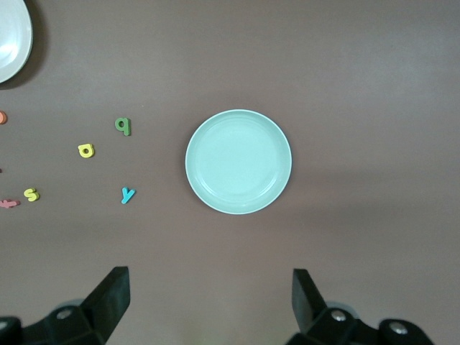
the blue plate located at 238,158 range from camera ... 54.0 centimetres.
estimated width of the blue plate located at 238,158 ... 19.8 centimetres.
